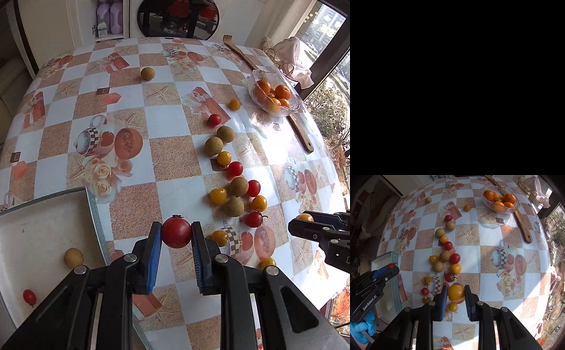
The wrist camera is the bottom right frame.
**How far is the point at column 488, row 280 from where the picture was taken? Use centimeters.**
Roughly 17.4 cm.

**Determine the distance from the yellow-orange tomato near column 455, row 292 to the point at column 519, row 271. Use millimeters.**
Roughly 167 mm.

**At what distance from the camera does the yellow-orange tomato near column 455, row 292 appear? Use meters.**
Roughly 0.103 m.

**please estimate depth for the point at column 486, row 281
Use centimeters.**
Roughly 17.5 cm.

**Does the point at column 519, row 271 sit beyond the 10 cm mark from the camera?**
Yes.

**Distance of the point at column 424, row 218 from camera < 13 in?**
Yes.

